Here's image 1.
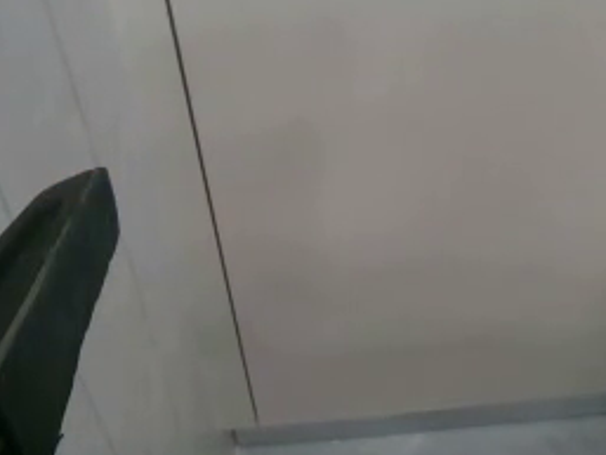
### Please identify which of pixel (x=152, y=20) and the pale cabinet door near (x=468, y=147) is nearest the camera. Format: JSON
{"value": "pixel (x=152, y=20)"}

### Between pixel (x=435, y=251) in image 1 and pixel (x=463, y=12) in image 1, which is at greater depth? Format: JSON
{"value": "pixel (x=435, y=251) in image 1"}

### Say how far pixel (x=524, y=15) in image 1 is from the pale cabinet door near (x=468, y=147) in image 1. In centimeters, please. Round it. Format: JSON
{"value_cm": 10}

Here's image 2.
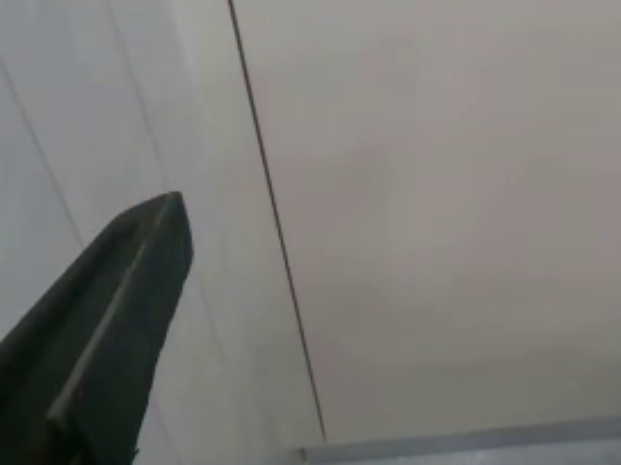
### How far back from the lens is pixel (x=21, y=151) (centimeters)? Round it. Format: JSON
{"value_cm": 25}

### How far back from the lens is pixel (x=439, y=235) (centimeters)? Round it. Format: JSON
{"value_cm": 55}

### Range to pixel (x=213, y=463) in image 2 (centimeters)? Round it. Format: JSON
{"value_cm": 44}

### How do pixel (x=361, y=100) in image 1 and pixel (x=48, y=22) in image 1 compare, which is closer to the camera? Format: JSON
{"value": "pixel (x=48, y=22) in image 1"}

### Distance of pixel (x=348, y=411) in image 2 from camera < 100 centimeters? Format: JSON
{"value": true}

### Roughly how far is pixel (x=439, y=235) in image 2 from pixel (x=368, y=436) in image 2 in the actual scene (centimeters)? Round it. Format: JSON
{"value_cm": 27}

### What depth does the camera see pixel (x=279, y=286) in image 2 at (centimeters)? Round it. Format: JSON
{"value_cm": 58}

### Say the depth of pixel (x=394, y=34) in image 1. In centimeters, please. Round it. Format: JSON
{"value_cm": 46}

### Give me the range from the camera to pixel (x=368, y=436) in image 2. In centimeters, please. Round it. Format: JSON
{"value_cm": 73}

